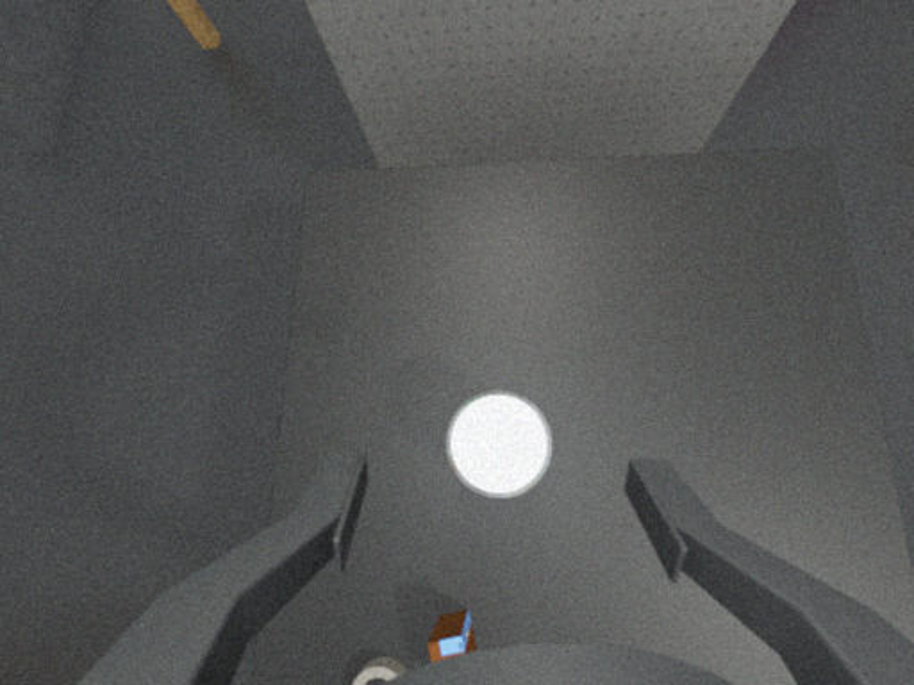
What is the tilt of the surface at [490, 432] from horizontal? 0 degrees
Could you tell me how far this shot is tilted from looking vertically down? 15 degrees
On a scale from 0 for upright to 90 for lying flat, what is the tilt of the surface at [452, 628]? 0 degrees
